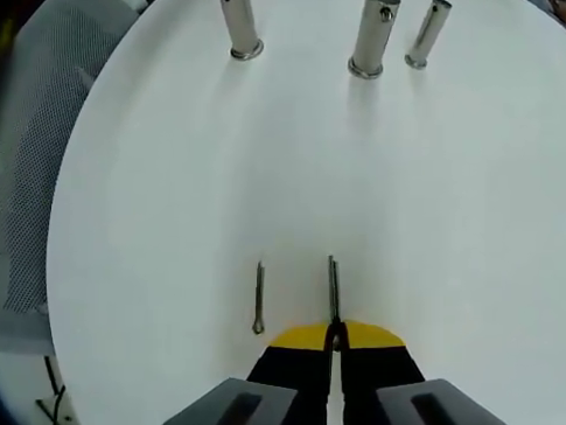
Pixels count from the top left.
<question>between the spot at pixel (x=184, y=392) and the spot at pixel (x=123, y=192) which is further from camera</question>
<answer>The spot at pixel (x=123, y=192).</answer>
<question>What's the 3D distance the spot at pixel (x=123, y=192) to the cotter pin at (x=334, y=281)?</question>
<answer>15.6 cm.</answer>
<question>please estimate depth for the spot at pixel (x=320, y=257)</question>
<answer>12.7 cm.</answer>
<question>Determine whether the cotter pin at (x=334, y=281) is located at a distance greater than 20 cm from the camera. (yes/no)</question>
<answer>No.</answer>
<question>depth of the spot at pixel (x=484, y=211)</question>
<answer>11.9 cm.</answer>
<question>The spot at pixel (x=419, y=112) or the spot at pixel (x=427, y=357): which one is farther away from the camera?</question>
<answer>The spot at pixel (x=419, y=112).</answer>
